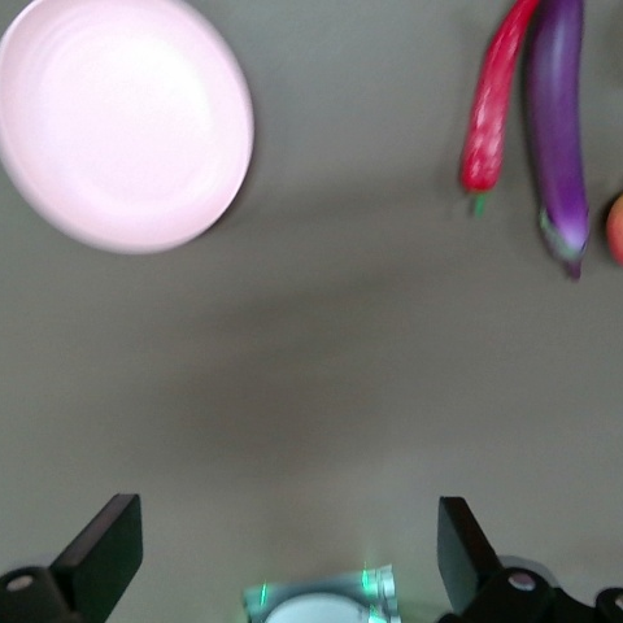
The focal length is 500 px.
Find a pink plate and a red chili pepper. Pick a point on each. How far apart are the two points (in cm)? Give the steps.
Pink plate: pixel (121, 109), depth ≈ 39.9 cm
Red chili pepper: pixel (484, 136), depth ≈ 40.8 cm
Difference in the image plane ≈ 29.4 cm
Depth difference = 40.8 - 39.9 = 0.9 cm
Straight-line distance = √(difference in the image plane² + depth difference²) = √(29.4² + 0.9²) = 29.4 cm
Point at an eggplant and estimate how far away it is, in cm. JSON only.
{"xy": [554, 46], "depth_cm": 37.4}
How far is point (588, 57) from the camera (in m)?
0.41
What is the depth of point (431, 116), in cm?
42.2
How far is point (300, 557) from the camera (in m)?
0.61
